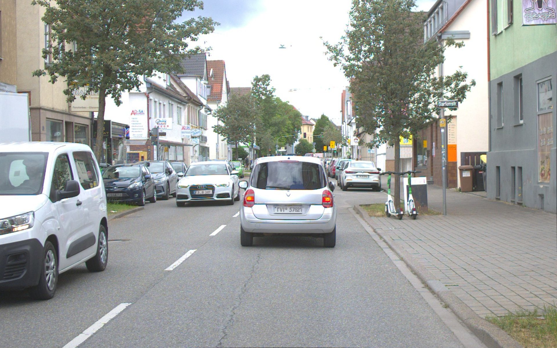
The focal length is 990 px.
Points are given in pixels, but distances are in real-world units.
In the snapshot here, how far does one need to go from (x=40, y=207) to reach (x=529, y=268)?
6674mm

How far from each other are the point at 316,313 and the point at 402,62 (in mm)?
17834

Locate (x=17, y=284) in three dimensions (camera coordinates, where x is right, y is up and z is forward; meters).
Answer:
(-2.78, -1.21, 10.65)

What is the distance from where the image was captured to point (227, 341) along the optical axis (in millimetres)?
8381

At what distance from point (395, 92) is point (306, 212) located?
41.7 ft

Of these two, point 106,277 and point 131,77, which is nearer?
point 106,277

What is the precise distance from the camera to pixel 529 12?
28543 millimetres

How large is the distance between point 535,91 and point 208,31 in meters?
9.41

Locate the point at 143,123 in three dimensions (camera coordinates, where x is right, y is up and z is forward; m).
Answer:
(-8.05, 2.84, 59.89)

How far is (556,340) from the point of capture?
26.9 feet

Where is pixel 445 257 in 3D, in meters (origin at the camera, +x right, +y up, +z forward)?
(2.61, -1.33, 15.41)

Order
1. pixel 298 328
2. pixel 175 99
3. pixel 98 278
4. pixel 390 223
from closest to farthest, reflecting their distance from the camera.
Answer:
pixel 298 328
pixel 98 278
pixel 390 223
pixel 175 99

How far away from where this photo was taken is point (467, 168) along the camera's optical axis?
43642mm

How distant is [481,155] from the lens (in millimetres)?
40883

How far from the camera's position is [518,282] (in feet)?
39.6

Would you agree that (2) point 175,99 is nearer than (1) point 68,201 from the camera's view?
No

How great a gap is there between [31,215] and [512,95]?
930 inches

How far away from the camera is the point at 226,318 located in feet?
31.6

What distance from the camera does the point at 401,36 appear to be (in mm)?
27665

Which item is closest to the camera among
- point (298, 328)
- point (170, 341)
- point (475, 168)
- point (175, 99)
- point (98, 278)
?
point (170, 341)

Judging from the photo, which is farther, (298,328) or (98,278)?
(98,278)

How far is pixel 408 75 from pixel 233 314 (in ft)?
60.0

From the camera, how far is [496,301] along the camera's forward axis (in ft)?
35.0
